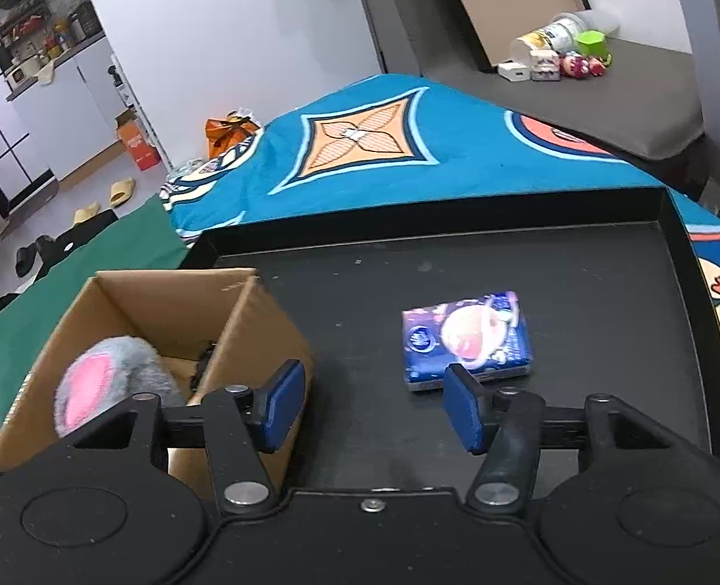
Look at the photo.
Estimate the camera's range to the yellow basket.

This image doesn't seem to have a yellow basket in it.

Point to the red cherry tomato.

I can't see the red cherry tomato here.

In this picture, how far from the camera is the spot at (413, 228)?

32.9 cm

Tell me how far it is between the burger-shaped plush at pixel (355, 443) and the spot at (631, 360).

I don't see any burger-shaped plush in this image.

